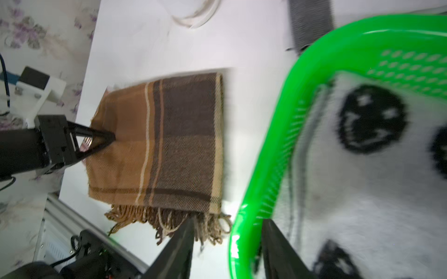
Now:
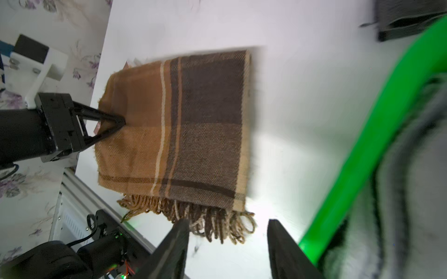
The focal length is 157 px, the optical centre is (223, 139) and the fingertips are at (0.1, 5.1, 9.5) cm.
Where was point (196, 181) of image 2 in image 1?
[177, 188]
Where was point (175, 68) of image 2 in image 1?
[158, 88]
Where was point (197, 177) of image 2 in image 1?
[178, 184]
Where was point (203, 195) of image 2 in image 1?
[183, 201]
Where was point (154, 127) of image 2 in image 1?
[139, 141]
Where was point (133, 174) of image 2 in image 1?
[120, 185]
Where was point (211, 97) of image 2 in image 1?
[187, 112]
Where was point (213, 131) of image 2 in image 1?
[191, 143]
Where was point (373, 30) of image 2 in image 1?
[294, 53]
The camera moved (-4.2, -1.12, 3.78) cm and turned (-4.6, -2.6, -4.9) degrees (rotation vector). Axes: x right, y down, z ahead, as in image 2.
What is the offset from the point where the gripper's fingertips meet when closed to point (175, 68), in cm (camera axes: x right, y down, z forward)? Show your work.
Match in image 1: (158, 88)
Lens distortion: small
Without the rotation = (158, 88) rotated by (4.6, 2.6, 4.9) degrees = (169, 69)
Parallax in x = 169 - 175 = -6 px, too small to triangulate
Depth by eye ≈ 26.5 cm
Right of the camera ≈ -8.0 cm
Down from the camera ≈ -11.2 cm
From the fingertips = (right, down, depth) - fingertips = (-8.0, -11.2, 26.5) - (0.1, 5.1, 9.5) = (-8.1, -16.3, 17.0) cm
Between the fingers? no
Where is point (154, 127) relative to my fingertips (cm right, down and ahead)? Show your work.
Match in image 1: (139, 141)
Lens distortion: small
Without the rotation = (139, 141) rotated by (4.6, 2.6, 4.9) degrees = (148, 122)
Parallax in x = 148 - 154 = -6 px, too small to triangulate
Depth by eye ≈ 27.7 cm
Right of the camera ≈ -12.3 cm
Down from the camera ≈ -1.9 cm
From the fingertips = (right, down, depth) - fingertips = (-12.3, -1.9, 27.7) - (0.1, 5.1, 9.5) = (-12.4, -7.0, 18.2) cm
Between the fingers? no
